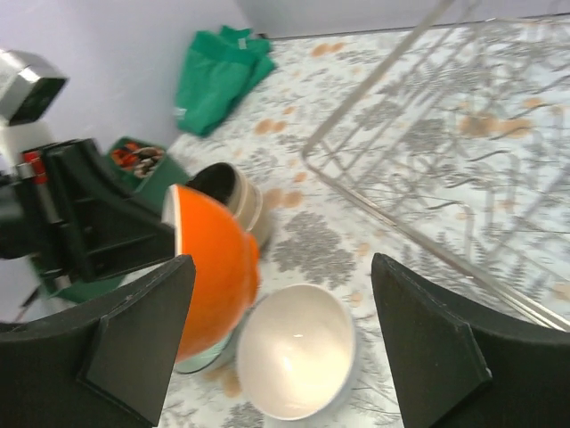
required lateral move for the glossy white bowl located at (297,341) = right
finger-to-orange bowl located at (224,253) gap = 70 mm
